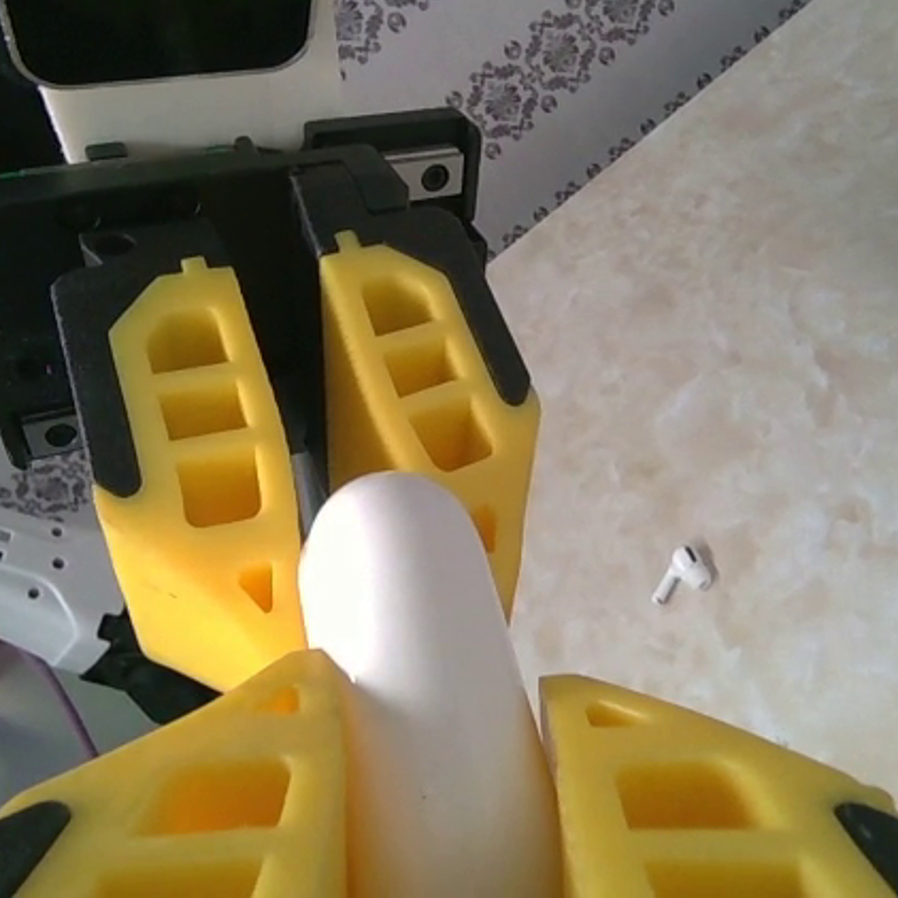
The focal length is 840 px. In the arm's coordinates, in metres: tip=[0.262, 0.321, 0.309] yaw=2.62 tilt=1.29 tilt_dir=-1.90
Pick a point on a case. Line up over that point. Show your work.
Case: at (411, 664)
Spot straight below the gripper: (459, 712)
Offset right in the picture ~ 0.005 m, after correcting for the viewing angle (in raw pixels, the point is left of the landing spot)
Offset up in the picture ~ -0.002 m
Picture right, in the arm's axes = (cos(yaw), sin(yaw)) = (cos(2.62), sin(2.62)) = (-0.867, 0.498)
Picture up, in the arm's axes = (-sin(yaw), cos(yaw)) = (-0.498, -0.867)
Move = offset right * picture right + offset up * picture up = 0.005 * (-0.867, 0.498) + (-0.002) * (-0.498, -0.867) = (-0.003, 0.004) m
New position = tip + move = (0.262, 0.321) + (-0.003, 0.004) = (0.259, 0.325) m
Distance to move = sqrt((-0.003)**2 + 0.004**2) = 0.005 m
Lined up before moving (within 0.02 m)? 0.005 < 0.02, so yes
